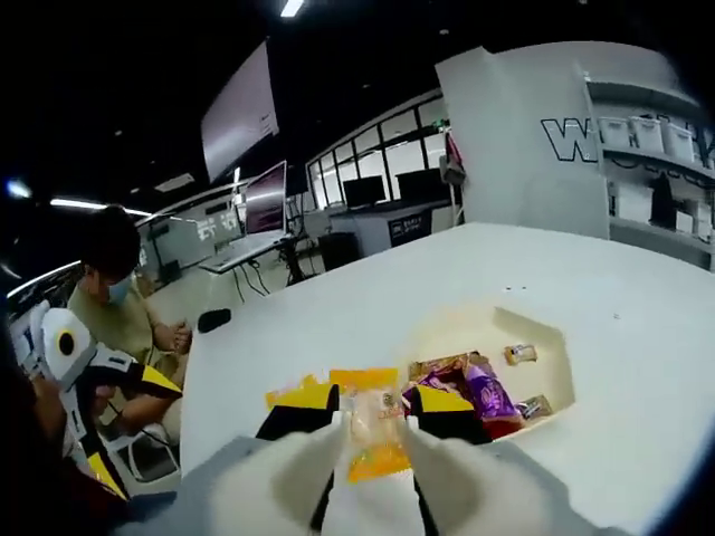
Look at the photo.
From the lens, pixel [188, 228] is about 437 cm away.
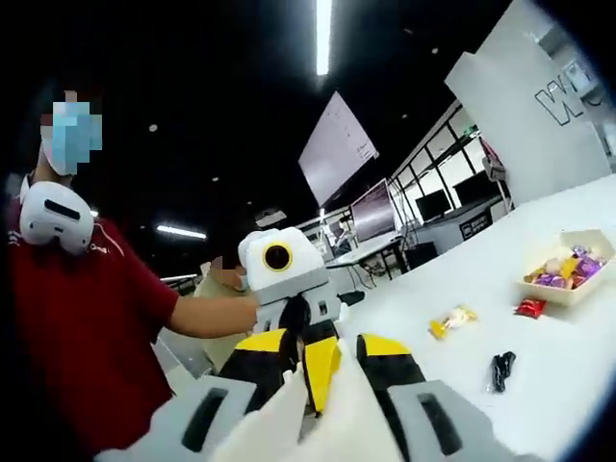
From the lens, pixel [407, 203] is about 520 cm away.
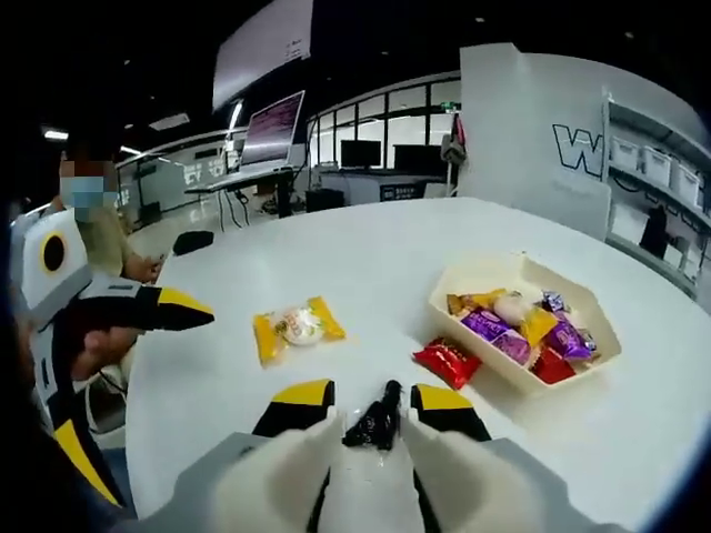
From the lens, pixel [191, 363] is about 15 cm away.
